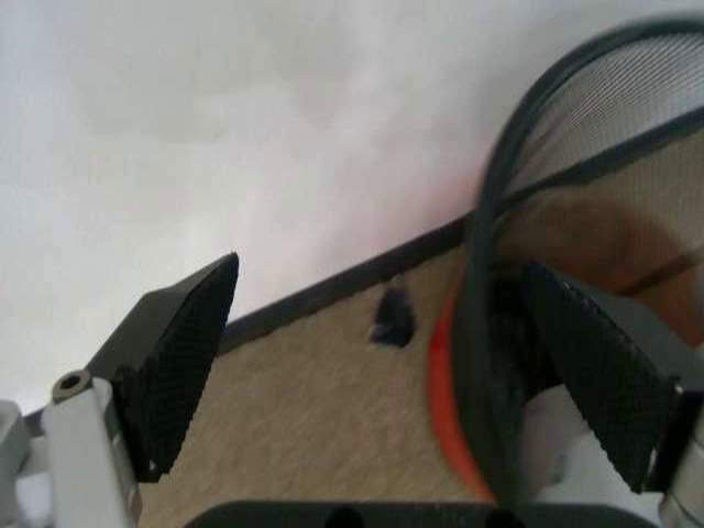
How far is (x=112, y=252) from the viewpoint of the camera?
0.235 meters

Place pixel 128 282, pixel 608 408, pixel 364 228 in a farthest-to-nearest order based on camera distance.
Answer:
pixel 364 228 > pixel 128 282 > pixel 608 408

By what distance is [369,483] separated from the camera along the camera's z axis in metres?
0.362

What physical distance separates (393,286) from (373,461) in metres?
0.141

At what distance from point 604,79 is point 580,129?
0.037 meters

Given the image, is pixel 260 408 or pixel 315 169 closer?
pixel 315 169

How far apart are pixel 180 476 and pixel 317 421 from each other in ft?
0.476

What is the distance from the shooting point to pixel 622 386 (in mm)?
82

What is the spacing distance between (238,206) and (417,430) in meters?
0.251

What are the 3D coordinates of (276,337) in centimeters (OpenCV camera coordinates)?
(-8.1, 5.9, 39.8)

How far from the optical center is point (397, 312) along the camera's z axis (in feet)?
1.317

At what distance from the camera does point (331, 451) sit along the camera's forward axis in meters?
0.369

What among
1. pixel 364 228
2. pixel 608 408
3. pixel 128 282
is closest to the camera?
pixel 608 408

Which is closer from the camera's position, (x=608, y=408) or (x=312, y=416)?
(x=608, y=408)

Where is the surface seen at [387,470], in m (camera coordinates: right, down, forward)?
(0.039, 0.156, 0.364)

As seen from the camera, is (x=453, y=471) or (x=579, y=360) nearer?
(x=579, y=360)

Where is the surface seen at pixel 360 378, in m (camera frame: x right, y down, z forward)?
(0.012, 0.090, 0.385)

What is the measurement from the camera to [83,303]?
248 millimetres

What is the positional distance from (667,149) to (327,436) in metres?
0.480

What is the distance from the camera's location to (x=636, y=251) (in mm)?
416

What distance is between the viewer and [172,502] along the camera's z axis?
14.12 inches

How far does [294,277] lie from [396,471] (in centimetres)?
18.1

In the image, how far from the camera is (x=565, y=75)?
0.596ft
